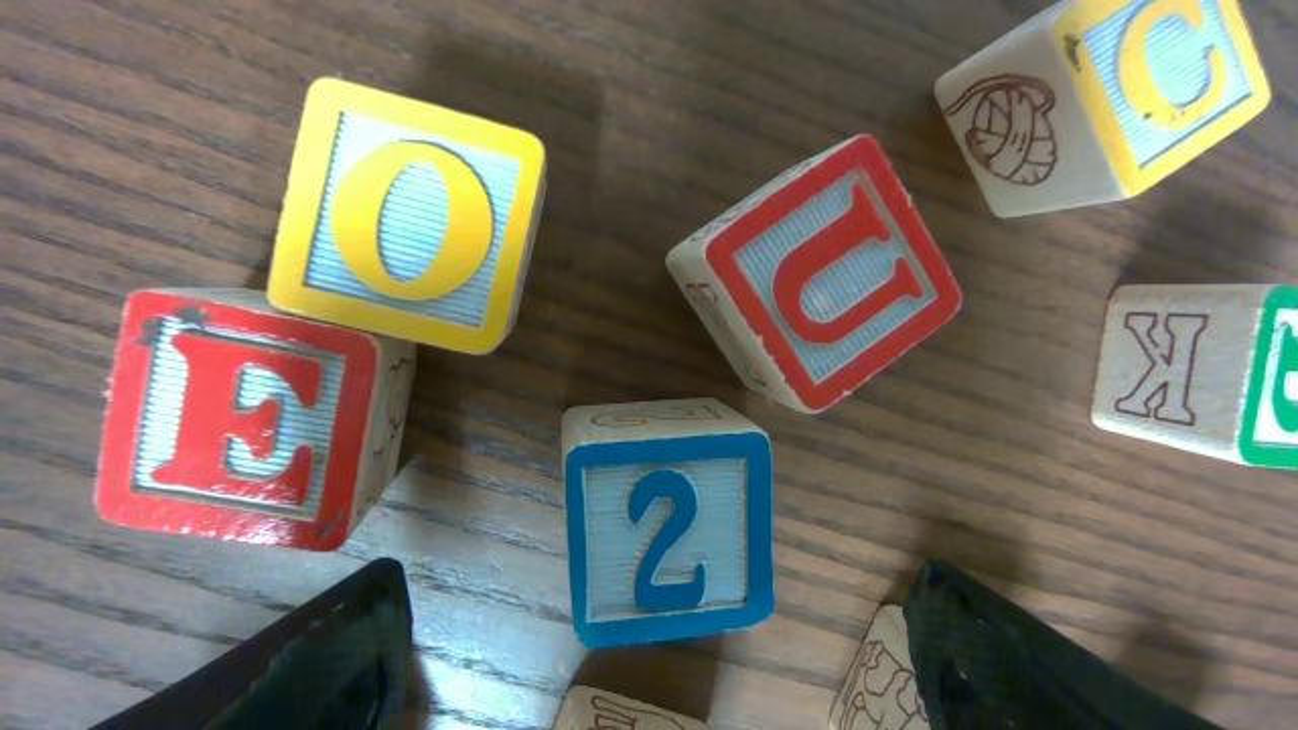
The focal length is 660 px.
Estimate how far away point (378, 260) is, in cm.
8.2
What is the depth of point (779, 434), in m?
0.125
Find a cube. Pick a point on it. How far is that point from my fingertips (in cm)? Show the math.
Where the fingertips would meet: at (647, 599), depth ≈ 9.5 cm
Cube: at (258, 396), depth ≈ 8.2 cm
Forward = object depth − fingertip depth = 8.2 − 9.5 = -1.3 cm
Right of the fingertips ≈ -4.8 cm
Down from the fingertips ≈ -3.0 cm
Distance = √(forward² + right² + down²) = √((-1.3)² + (-4.8)² + (-3.0)²) = 5.8 cm
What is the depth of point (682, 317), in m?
0.120
